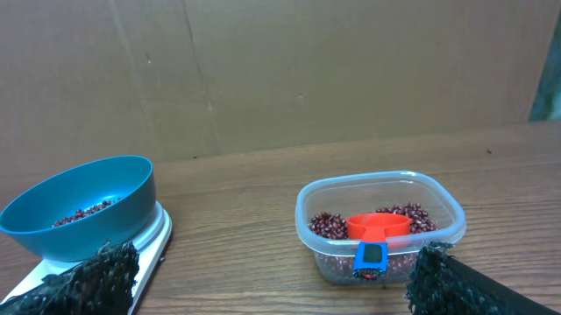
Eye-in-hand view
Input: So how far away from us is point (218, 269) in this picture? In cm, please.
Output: 34.1 cm
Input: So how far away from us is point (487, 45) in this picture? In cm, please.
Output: 51.8 cm
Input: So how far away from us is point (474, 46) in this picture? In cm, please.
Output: 52.0 cm
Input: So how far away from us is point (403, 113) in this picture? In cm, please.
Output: 58.4 cm
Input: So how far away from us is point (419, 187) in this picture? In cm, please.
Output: 32.9 cm
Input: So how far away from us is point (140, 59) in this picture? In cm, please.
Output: 56.6 cm
